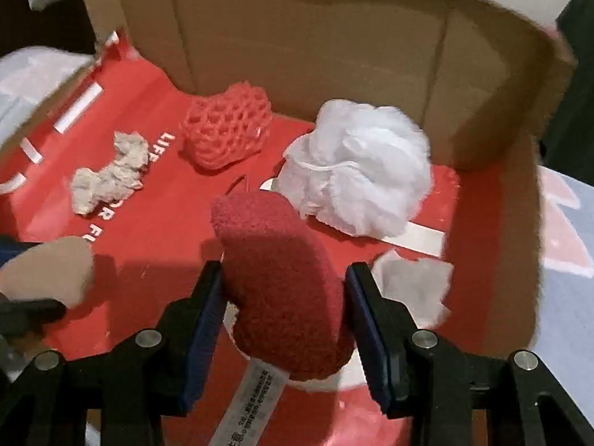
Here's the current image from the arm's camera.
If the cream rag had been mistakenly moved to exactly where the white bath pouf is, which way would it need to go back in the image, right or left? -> left
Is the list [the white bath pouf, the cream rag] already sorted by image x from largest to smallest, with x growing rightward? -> yes
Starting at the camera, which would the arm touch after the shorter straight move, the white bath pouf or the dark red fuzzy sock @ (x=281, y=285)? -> the dark red fuzzy sock
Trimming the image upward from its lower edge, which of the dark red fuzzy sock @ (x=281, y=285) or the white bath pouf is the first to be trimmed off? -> the dark red fuzzy sock
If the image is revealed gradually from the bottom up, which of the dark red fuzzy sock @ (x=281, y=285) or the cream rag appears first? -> the dark red fuzzy sock
